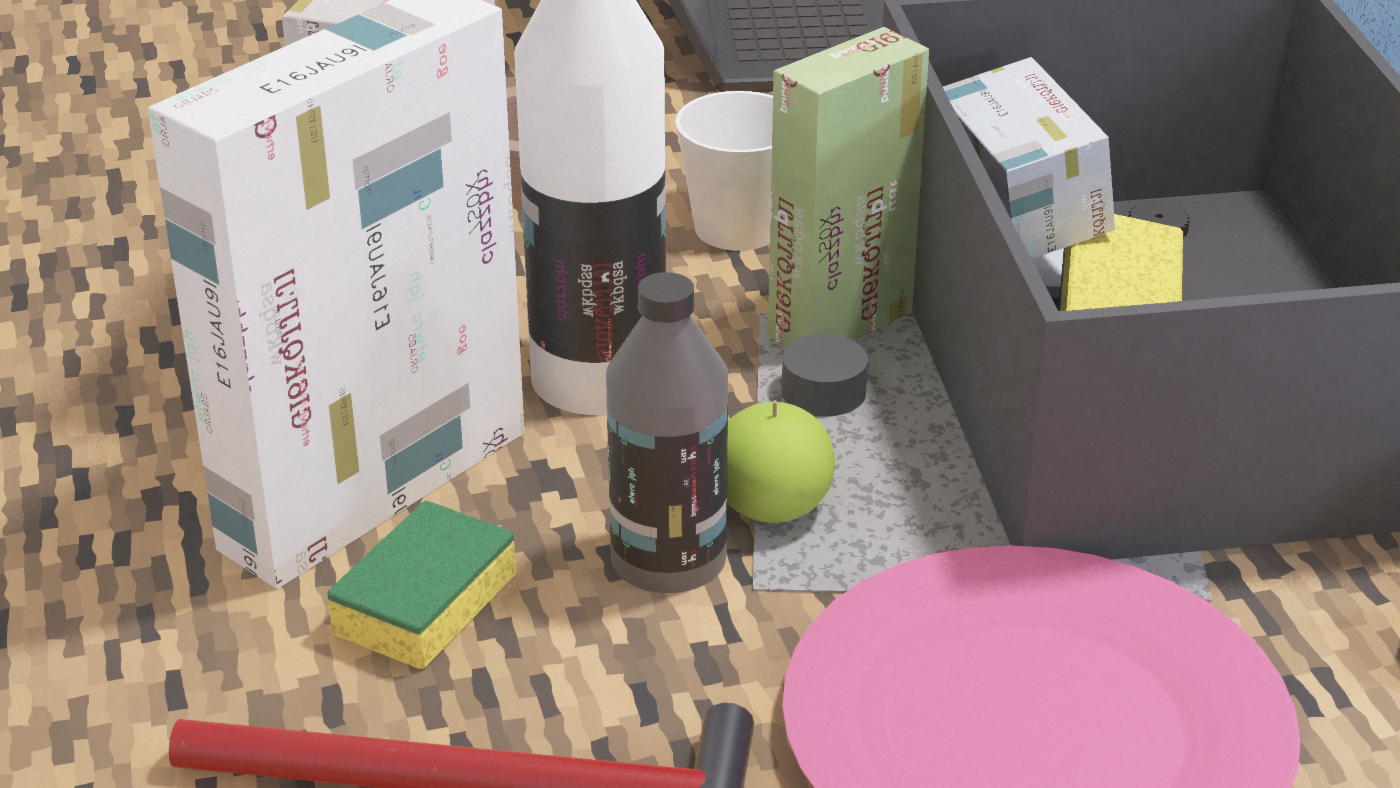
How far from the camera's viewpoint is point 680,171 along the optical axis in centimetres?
169.4

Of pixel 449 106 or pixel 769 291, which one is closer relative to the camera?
pixel 449 106

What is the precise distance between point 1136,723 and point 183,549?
0.553m

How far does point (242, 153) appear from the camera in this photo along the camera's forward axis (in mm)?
1150

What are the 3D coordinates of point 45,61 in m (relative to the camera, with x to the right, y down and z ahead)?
(-0.528, -0.268, 1.840)

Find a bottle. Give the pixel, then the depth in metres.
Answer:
[667, 445], 1.237 metres

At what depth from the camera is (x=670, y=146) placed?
1.726m

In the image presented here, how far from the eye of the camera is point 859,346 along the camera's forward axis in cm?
145.3

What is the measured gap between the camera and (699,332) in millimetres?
1234

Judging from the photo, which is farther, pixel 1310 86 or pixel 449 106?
pixel 1310 86

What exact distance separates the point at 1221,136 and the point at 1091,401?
17.84 inches

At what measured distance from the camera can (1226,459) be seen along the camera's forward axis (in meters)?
1.289

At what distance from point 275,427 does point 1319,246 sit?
748mm

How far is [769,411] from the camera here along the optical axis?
4.349 ft

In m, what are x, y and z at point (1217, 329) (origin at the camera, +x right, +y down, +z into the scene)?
(0.280, -0.035, 1.235)

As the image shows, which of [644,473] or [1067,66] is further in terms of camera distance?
[1067,66]

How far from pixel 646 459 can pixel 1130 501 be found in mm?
280

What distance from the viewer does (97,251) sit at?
5.252 feet
